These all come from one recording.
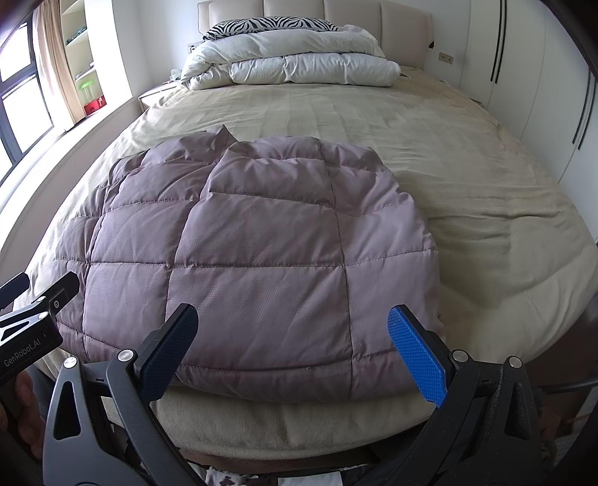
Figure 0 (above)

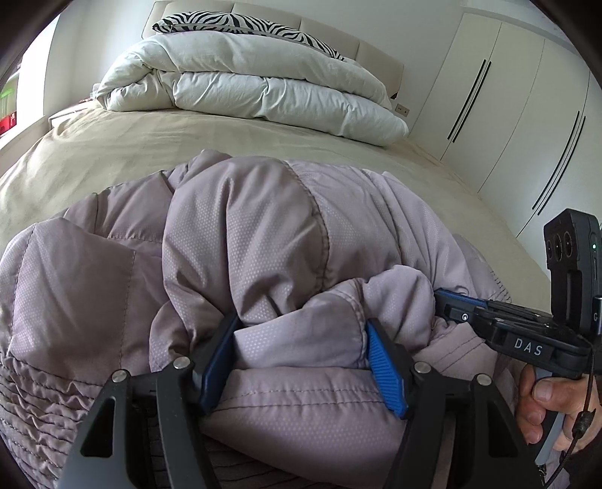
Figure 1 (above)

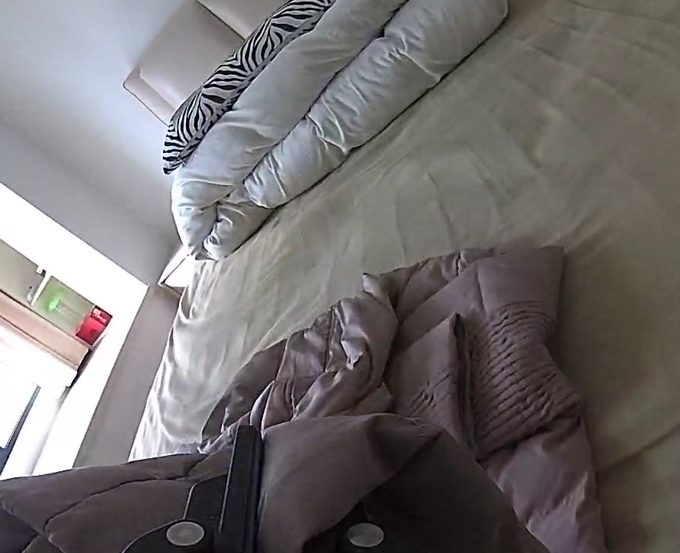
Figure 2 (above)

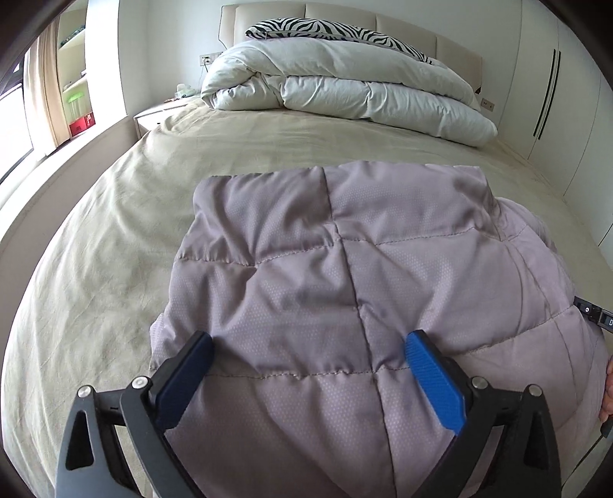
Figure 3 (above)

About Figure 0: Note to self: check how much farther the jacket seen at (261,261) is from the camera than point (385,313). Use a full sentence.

The depth offset of the jacket seen at (261,261) relative to point (385,313) is 2.7 centimeters.

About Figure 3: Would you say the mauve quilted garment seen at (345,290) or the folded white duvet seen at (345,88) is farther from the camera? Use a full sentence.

Between the mauve quilted garment seen at (345,290) and the folded white duvet seen at (345,88), the object deeper in the scene is the folded white duvet.

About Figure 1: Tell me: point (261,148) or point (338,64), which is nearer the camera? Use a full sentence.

Looking at point (261,148) and point (338,64), what sits nearer the lens is point (261,148).

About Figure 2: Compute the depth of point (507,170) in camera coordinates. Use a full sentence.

The distance from the camera to point (507,170) is 54.5 centimeters.

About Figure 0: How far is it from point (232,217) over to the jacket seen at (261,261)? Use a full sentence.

The actual distance between point (232,217) and the jacket seen at (261,261) is close to 5.3 centimeters.

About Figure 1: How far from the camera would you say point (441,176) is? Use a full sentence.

The distance between the camera and point (441,176) comes out to 73.8 centimeters.

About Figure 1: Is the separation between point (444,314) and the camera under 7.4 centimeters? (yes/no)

No

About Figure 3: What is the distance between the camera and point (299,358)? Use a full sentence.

The camera sees point (299,358) at a depth of 10.3 centimeters.

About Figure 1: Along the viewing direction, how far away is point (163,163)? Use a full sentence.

The distance between the lens and point (163,163) is 24.0 centimeters.

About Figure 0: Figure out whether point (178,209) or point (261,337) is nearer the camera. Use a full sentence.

Depth-wise, of point (261,337) and point (178,209), the nearer is point (261,337).

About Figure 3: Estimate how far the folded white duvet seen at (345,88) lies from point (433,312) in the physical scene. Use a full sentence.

Measured in 3D, the distance from point (433,312) to the folded white duvet seen at (345,88) is 63.9 centimeters.

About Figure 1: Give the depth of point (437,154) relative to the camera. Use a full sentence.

The distance between the lens and point (437,154) is 164.4 centimeters.

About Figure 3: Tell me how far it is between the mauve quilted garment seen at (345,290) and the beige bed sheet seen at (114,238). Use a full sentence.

A string stretched from the mauve quilted garment seen at (345,290) to the beige bed sheet seen at (114,238) would measure 24.7 centimeters.

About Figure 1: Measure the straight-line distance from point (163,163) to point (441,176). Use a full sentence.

distance from point (163,163) to point (441,176) is roughly 90.4 centimeters

